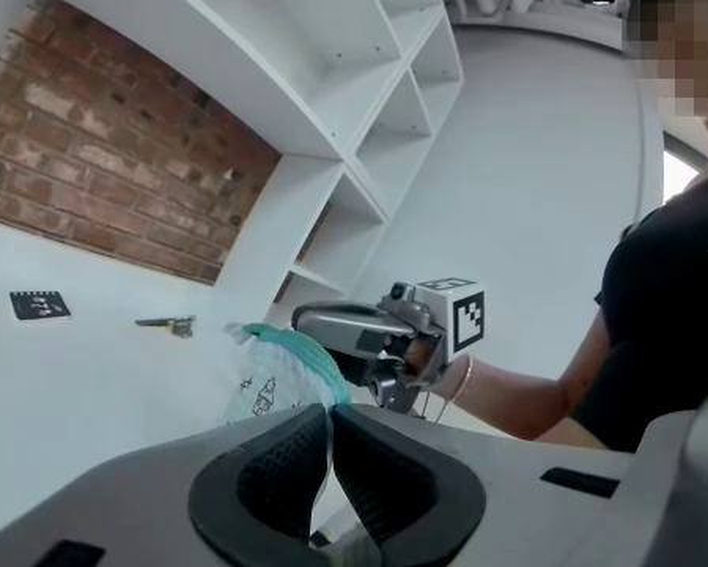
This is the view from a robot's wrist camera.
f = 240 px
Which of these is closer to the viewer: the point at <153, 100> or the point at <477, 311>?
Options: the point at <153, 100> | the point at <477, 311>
the point at <477, 311>
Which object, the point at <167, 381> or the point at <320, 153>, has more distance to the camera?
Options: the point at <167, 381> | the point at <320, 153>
the point at <320, 153>
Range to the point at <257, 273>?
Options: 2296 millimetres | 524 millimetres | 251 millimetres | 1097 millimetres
524 millimetres
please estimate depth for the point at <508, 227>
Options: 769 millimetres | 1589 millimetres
769 millimetres
